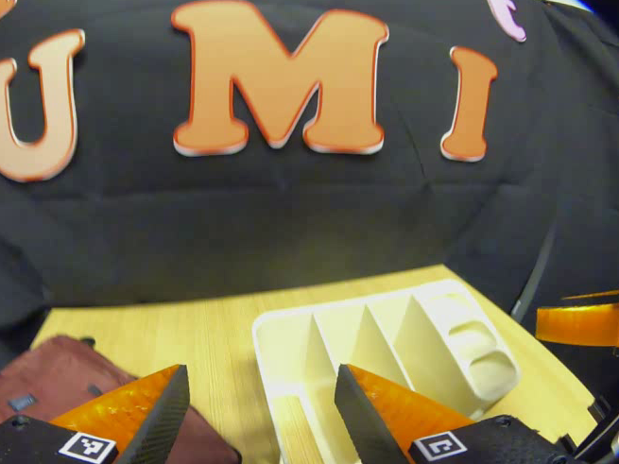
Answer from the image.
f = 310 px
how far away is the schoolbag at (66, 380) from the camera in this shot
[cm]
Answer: 28.7 cm.
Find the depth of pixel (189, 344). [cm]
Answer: It's about 52.9 cm away.
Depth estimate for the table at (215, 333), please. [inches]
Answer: Roughly 22.4 in.
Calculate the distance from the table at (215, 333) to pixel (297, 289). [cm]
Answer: That's roughly 23.8 cm.
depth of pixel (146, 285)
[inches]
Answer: About 22.6 in from the camera.
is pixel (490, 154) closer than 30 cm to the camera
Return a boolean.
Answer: False
